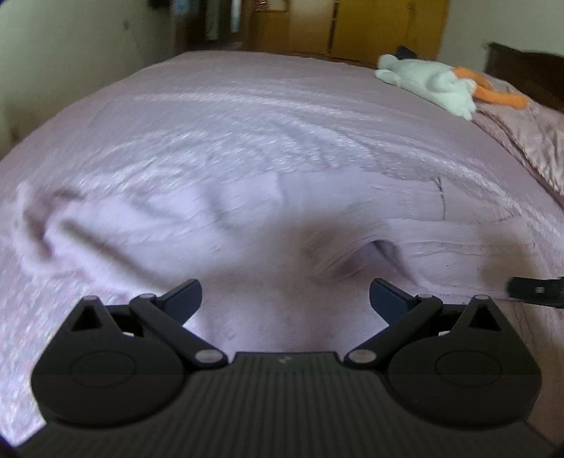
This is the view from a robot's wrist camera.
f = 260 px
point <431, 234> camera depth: 28.0 cm
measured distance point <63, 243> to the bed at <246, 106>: 42.7 cm
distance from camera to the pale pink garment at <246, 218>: 26.5 cm
